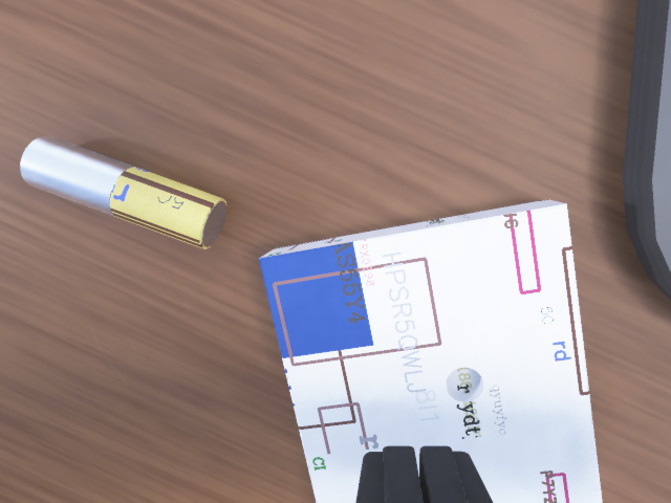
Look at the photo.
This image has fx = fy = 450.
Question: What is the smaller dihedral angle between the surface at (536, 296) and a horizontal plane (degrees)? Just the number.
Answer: 0

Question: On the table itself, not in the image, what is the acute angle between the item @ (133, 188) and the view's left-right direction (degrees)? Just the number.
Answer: 18

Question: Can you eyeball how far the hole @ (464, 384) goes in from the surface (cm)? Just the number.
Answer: 0.4

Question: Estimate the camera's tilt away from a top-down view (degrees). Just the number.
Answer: 14

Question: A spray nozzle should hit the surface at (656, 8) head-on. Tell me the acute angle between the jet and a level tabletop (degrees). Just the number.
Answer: 0

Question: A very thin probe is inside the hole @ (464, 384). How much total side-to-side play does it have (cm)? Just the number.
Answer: 0.9

